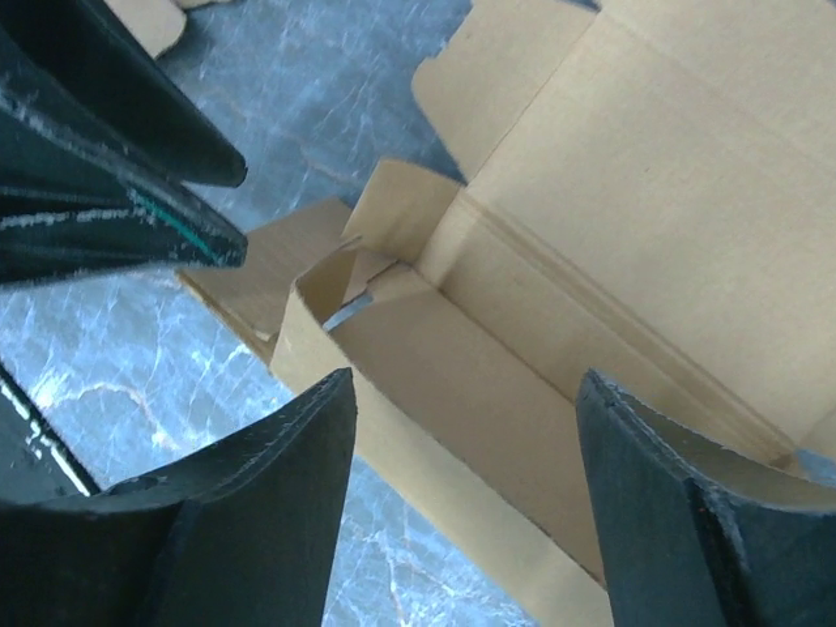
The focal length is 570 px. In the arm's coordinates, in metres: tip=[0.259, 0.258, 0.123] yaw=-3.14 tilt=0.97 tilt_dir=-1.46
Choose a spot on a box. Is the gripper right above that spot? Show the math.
Box: at (733, 209)
Spot straight below the gripper: (502, 370)
Gap right in the picture ≈ 0.094 m
Gap up in the picture ≈ 0.064 m
Picture right, in the arm's axes = (cos(yaw), sin(yaw)) = (cos(-3.14), sin(-3.14)) = (-1.000, -0.002)
Picture up, in the arm's axes = (-sin(yaw), cos(yaw)) = (0.002, -1.000)
Move = gap right × picture right + gap up × picture up = 0.094 × (-1.000, -0.002) + 0.064 × (0.002, -1.000) = (-0.094, -0.064) m
New position = tip + move = (0.259, 0.258) + (-0.094, -0.064) = (0.165, 0.194) m
Length of the move = √((-0.094)² + (-0.064)²) = 0.114 m
Lined up (within 0.02 m)? 0.114 ≥ 0.02, so no
